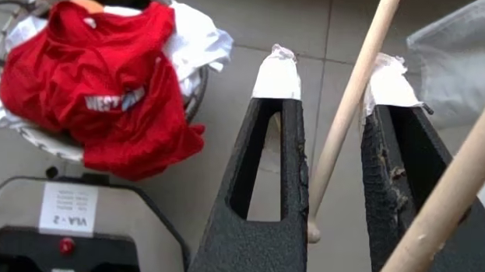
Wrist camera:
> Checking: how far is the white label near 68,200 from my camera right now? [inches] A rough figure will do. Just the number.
38
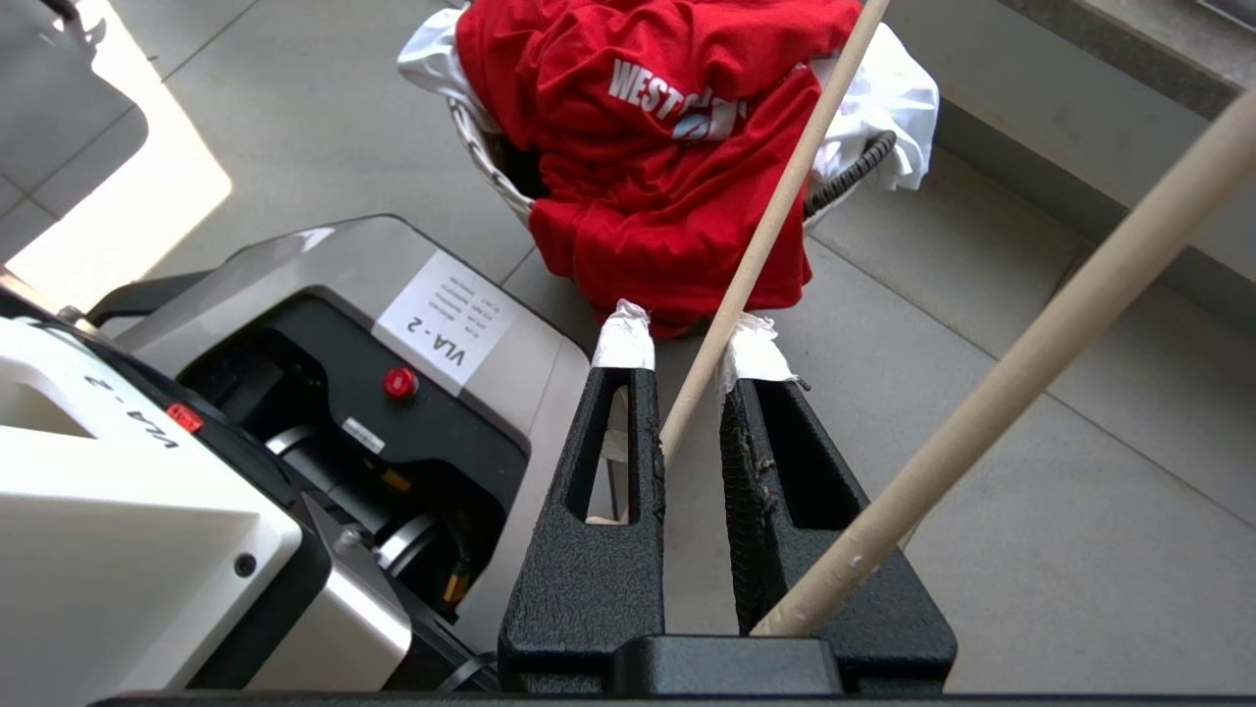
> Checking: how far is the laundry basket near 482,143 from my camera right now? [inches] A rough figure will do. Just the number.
22
